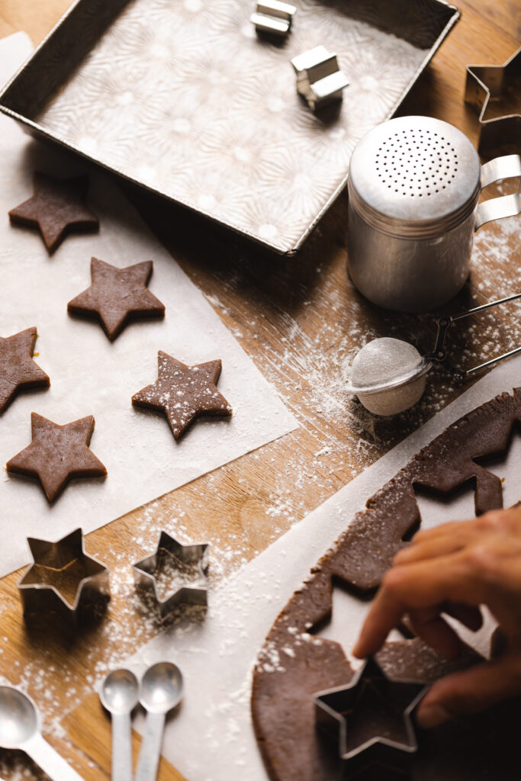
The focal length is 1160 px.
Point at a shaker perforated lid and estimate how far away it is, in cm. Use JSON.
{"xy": [414, 175], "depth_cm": 64.4}
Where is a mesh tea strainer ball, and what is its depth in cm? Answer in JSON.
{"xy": [388, 376], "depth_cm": 66.5}
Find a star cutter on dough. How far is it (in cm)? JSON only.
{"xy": [348, 707], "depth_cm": 59.3}
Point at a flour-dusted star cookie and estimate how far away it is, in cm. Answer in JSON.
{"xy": [58, 454], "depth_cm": 67.8}
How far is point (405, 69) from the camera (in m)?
0.780
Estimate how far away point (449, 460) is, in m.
0.666
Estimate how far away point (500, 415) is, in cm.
67.8
